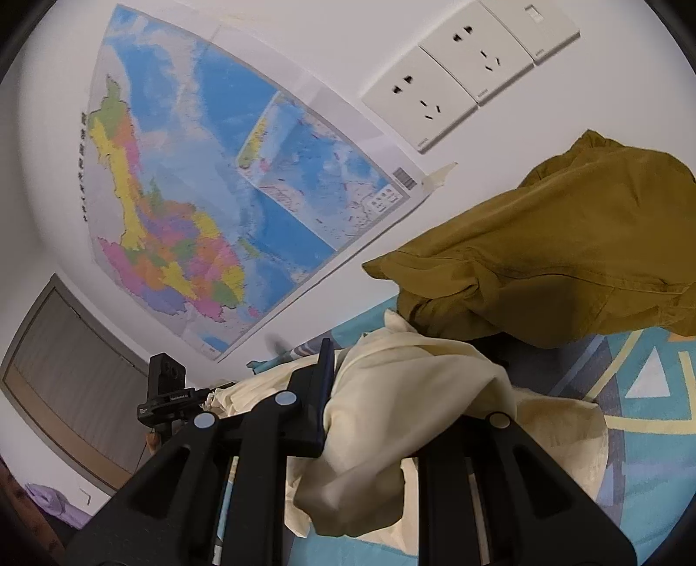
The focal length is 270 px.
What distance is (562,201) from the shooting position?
17.6cm

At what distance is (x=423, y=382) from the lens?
73 millimetres

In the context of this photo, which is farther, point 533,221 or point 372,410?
point 533,221

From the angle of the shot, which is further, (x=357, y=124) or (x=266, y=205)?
(x=266, y=205)

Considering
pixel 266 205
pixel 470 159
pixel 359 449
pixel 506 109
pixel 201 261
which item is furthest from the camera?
pixel 201 261

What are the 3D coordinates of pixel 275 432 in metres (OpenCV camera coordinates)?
(-0.020, 0.041, 0.065)

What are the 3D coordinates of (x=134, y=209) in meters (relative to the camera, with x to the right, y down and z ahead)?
(-0.442, -0.159, 0.409)

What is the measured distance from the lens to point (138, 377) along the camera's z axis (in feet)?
3.816

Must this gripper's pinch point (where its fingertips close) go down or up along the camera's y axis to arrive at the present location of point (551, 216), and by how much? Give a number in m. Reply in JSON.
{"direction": "up", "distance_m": 0.099}

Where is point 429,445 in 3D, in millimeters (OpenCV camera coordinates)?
(22, 43, 61)

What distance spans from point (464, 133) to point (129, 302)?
112.2cm

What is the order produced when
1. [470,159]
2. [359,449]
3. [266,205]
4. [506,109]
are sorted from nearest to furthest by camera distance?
1. [359,449]
2. [506,109]
3. [470,159]
4. [266,205]

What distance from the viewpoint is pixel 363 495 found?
0.056m

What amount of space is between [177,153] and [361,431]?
16.73 inches

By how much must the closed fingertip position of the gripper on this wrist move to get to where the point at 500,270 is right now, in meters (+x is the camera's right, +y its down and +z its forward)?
(0.140, -0.051, 0.091)

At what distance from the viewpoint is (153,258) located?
0.515 metres

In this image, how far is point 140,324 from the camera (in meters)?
0.903

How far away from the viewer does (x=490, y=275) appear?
8.98 inches

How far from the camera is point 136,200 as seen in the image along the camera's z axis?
1.279 feet

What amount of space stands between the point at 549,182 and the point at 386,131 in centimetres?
17.3

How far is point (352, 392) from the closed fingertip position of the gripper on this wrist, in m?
0.055

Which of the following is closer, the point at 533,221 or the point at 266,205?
the point at 533,221

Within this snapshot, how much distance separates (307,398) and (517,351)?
0.216 metres

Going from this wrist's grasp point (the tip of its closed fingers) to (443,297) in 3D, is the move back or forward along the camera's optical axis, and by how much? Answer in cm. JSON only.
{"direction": "forward", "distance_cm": 13.8}

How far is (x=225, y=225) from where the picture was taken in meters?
0.392

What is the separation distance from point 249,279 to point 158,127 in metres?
0.319

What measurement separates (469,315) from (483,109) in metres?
0.210
